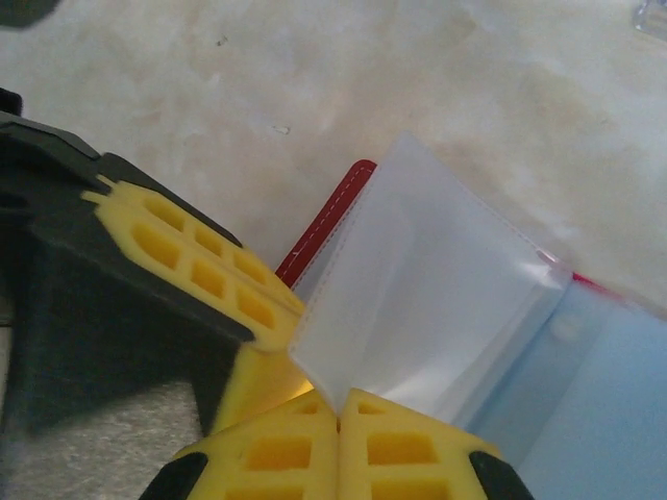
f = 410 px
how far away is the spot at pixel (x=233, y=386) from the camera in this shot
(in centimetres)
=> About 7.3 centimetres.
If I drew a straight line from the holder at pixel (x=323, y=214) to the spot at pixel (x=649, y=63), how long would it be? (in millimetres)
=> About 107 millimetres.
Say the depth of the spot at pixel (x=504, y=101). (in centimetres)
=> About 13.1 centimetres.
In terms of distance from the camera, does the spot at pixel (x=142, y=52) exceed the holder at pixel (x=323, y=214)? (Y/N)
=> Y.
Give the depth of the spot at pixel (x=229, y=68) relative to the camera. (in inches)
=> About 6.7 inches.
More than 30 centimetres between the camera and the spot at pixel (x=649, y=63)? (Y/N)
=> N.
